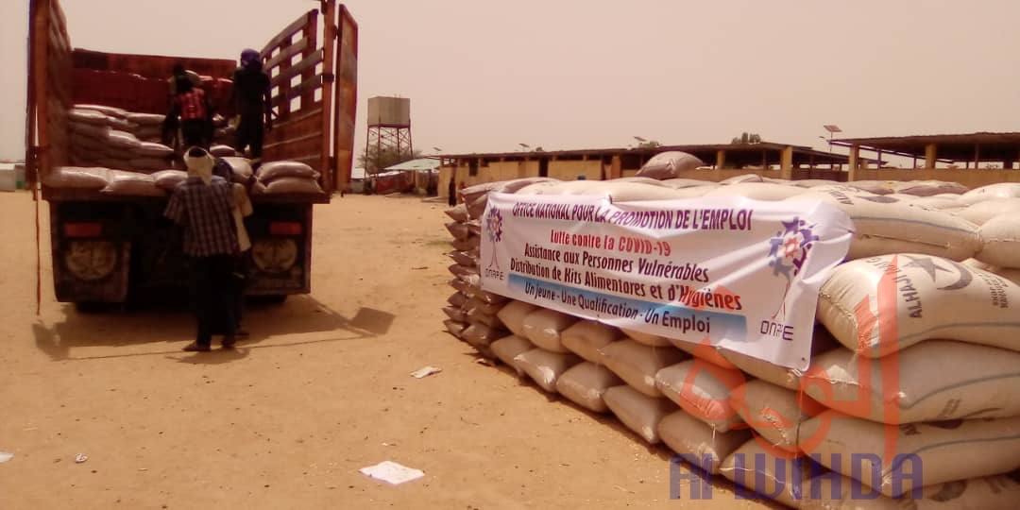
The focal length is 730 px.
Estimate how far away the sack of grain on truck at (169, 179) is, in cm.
584.4
